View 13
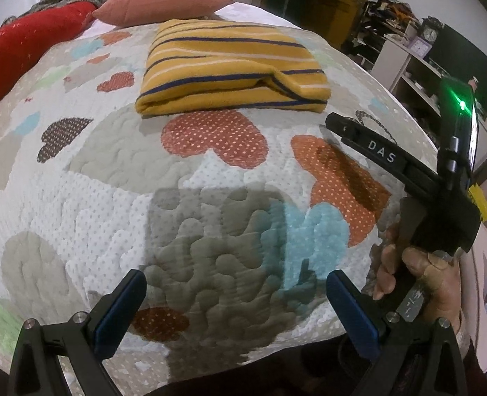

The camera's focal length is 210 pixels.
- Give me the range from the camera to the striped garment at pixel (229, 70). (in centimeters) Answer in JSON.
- {"answer_cm": 17.1}
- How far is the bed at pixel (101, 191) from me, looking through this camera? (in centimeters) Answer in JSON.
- {"answer_cm": 13.0}
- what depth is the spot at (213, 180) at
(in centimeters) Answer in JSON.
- {"answer_cm": 14.9}
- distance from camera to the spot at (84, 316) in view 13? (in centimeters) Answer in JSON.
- {"answer_cm": 5.6}
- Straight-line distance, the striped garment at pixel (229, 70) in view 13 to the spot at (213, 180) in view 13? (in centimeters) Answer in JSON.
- {"answer_cm": 10.8}
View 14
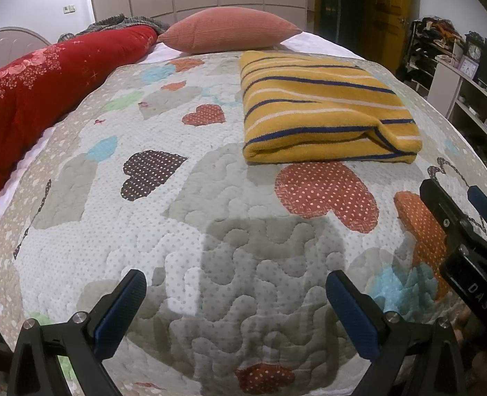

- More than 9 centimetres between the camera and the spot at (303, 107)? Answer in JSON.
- {"answer": true}
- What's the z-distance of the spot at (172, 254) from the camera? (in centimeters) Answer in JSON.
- {"answer_cm": 13.7}
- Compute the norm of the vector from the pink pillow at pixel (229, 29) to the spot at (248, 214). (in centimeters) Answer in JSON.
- {"answer_cm": 59.3}
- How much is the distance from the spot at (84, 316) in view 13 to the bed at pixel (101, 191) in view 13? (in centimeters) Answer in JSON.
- {"answer_cm": 9.8}
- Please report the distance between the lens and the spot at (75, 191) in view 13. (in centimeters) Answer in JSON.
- {"answer_cm": 12.5}
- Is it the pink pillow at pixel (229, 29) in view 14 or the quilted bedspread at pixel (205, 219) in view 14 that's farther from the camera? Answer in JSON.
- {"answer": "pink pillow"}
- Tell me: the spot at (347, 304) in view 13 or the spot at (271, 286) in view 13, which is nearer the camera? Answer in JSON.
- {"answer": "spot at (347, 304) in view 13"}
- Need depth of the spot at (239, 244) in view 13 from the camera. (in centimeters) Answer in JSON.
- {"answer_cm": 13.7}
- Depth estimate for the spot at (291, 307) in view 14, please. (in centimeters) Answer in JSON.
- {"answer_cm": 11.7}
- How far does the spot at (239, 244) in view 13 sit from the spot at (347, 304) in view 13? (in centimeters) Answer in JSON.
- {"answer_cm": 7.8}
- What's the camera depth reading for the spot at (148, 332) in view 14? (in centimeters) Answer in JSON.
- {"answer_cm": 10.6}
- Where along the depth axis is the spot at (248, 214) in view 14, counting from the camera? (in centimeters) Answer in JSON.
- {"answer_cm": 15.7}
